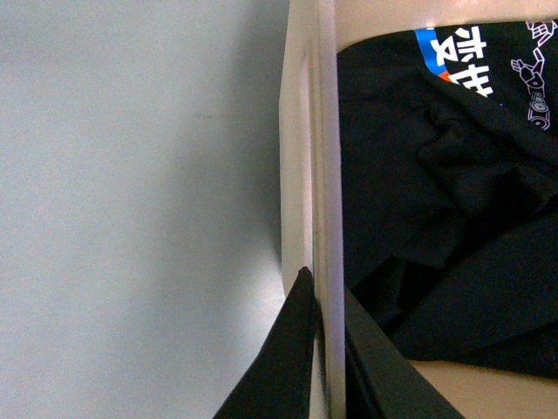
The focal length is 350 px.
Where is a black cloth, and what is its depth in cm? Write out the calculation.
Position in the image: (450, 303)
Edge pixels: (448, 27), (448, 360)
Apparent size = 360 - 27 = 333 px
Actual size ≈ 21.7 cm
Depth = focal length * actual size / apparent size = 350 * 21.7 / 333 = 22.8 cm
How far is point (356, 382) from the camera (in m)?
0.064
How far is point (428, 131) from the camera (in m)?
0.238
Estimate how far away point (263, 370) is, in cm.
6.3
